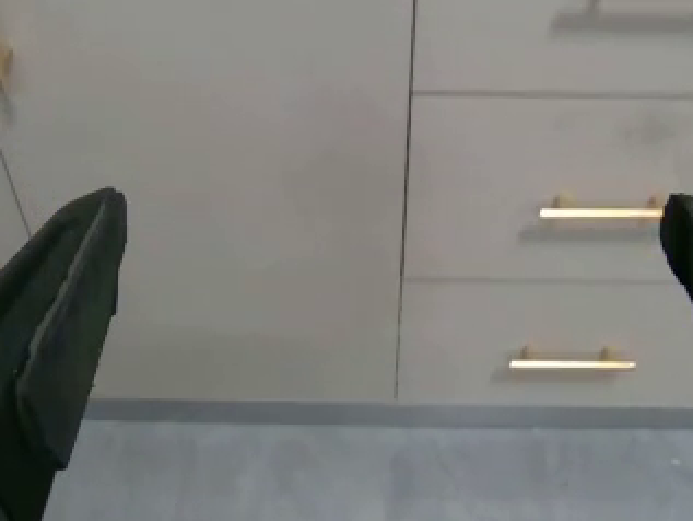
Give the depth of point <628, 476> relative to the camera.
It's about 89.4cm away.
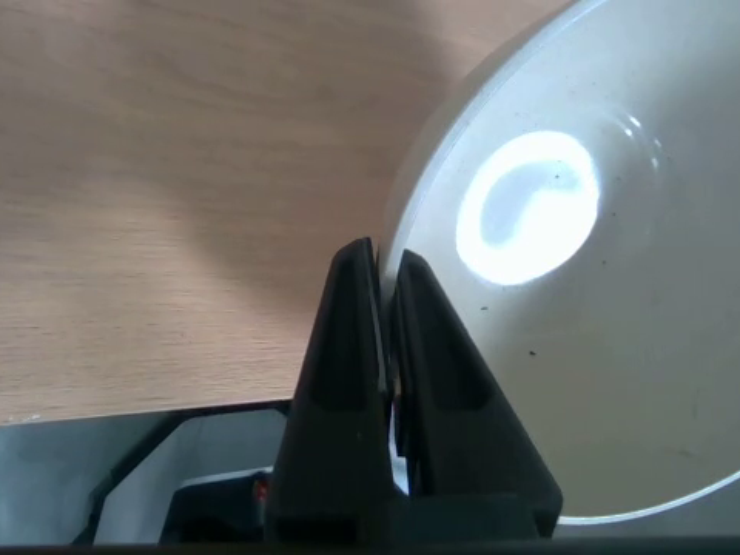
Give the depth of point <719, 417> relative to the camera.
It's about 15.9cm away.
